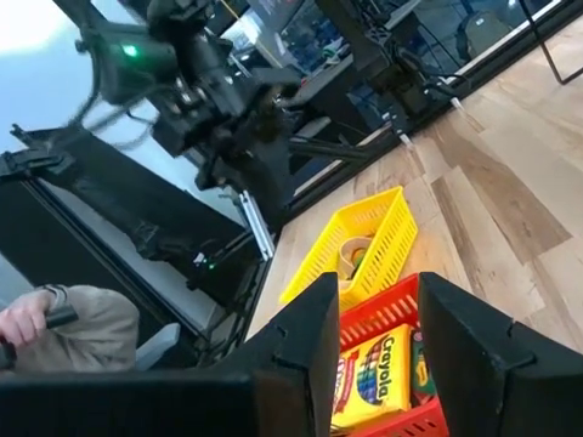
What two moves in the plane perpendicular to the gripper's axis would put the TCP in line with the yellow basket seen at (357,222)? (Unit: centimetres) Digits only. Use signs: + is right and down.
(-0.1, 12.1)

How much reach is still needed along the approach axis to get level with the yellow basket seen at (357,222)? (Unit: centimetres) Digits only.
36.9

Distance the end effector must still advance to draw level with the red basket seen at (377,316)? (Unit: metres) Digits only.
0.170

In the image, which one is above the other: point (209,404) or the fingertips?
the fingertips

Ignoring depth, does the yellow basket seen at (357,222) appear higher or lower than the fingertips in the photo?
higher

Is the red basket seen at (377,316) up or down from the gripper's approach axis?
down

